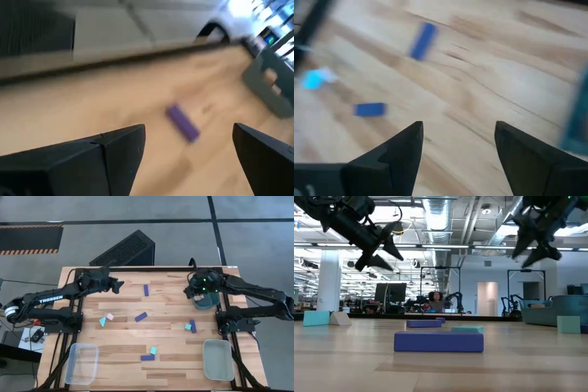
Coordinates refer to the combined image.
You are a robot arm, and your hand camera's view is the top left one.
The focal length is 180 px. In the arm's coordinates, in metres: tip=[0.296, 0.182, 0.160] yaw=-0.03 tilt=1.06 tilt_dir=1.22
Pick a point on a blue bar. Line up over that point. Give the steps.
Blue bar: pixel (182, 122)
Going straight down, the gripper lands at: (117, 183)
Offset right in the image: about 0.094 m
Offset up in the image: about 0.108 m
Image right, in the arm's axes = (cos(yaw), sin(yaw)) = (cos(-0.03), sin(-0.03)) = (1.000, -0.030)
Image up, in the arm's axes = (-sin(yaw), cos(yaw)) = (0.030, 1.000)
Move = offset right * image right + offset up * image up = 0.094 * (1.000, -0.030) + 0.108 * (0.030, 1.000) = (0.097, 0.105) m
Target = tip + move = (0.296, 0.182) + (0.097, 0.105) = (0.393, 0.287) m
Distance to move = sqrt(0.097^2 + 0.105^2) = 0.143 m
Lined up to begin with (within 0.02 m)? 0.143 >= 0.02, so no
